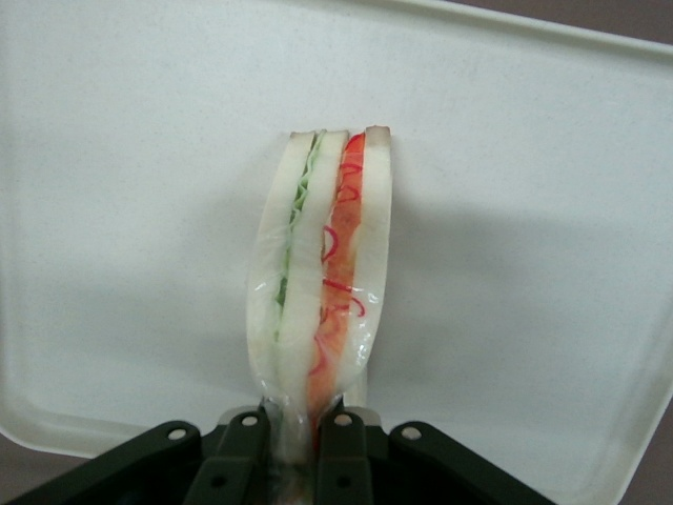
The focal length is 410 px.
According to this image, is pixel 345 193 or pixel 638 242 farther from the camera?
pixel 638 242

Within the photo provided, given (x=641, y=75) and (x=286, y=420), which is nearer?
(x=286, y=420)

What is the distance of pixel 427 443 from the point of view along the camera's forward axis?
105 mm

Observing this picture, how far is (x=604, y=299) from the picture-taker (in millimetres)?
217

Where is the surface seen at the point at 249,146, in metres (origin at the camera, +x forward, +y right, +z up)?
(0.198, -0.044, 0.054)

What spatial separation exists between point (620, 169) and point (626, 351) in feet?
0.335

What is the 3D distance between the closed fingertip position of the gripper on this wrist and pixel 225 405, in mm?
102

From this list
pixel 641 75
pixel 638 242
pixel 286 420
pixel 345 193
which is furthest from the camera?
pixel 638 242

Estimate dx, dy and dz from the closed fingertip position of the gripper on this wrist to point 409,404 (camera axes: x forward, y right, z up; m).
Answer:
(0.077, 0.054, -0.034)

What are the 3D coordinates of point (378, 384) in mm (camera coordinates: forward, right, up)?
(237, 22, -73)

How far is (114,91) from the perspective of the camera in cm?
19.1

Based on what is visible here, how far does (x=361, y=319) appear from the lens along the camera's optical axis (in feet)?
0.419

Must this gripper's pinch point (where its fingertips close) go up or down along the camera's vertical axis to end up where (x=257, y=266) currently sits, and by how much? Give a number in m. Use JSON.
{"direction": "up", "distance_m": 0.049}

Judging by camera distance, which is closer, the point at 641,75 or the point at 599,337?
the point at 641,75

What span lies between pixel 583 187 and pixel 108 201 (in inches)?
9.37

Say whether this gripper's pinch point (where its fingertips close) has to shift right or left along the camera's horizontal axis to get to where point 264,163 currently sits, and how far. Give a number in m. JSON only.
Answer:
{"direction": "left", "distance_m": 0.025}

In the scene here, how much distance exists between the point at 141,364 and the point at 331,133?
16.9 cm

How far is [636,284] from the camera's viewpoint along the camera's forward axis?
0.704ft

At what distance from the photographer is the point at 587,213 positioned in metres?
0.204

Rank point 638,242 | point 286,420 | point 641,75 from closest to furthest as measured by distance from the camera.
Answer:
point 286,420
point 641,75
point 638,242

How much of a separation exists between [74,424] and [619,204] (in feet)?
1.081

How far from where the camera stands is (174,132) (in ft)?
0.644

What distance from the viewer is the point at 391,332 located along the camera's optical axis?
0.744ft

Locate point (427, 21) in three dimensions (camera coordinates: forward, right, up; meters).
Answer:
(0.181, 0.039, 0.106)

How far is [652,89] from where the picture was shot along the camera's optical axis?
0.187 m

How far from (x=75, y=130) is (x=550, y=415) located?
29.9 cm

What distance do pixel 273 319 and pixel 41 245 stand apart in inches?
6.46
